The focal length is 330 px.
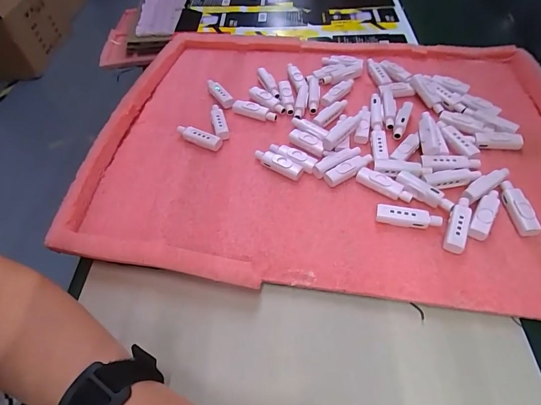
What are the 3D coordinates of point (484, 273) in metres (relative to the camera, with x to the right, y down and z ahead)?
(0.178, 0.059, 0.278)

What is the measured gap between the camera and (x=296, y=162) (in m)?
0.349

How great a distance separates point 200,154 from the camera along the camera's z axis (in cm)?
37.5

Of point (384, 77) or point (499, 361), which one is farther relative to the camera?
point (384, 77)

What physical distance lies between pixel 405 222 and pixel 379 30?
0.410 meters

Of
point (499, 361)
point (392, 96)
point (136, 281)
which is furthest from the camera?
point (392, 96)

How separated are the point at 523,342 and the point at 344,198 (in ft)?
0.597

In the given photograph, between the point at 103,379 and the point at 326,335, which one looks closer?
the point at 103,379

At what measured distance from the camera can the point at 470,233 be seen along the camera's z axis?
0.964 ft

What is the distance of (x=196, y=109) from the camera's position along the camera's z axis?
0.416 meters

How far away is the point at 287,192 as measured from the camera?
0.340 m

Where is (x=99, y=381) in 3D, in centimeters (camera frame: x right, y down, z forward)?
(-10.5, 11.1, 20.5)

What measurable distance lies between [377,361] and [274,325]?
0.272 ft

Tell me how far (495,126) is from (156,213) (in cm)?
37.5

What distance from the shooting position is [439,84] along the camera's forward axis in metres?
0.415

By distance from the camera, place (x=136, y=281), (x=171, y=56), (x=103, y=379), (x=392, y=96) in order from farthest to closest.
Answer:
(x=171, y=56) → (x=392, y=96) → (x=136, y=281) → (x=103, y=379)

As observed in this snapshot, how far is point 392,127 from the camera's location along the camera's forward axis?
382 mm

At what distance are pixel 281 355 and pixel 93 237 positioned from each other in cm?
19.5

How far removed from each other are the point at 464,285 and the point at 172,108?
371 millimetres

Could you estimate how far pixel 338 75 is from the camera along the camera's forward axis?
0.439 metres

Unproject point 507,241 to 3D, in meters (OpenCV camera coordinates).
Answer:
(0.209, 0.035, 0.294)

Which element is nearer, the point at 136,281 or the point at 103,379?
the point at 103,379

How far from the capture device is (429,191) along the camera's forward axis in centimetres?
31.6
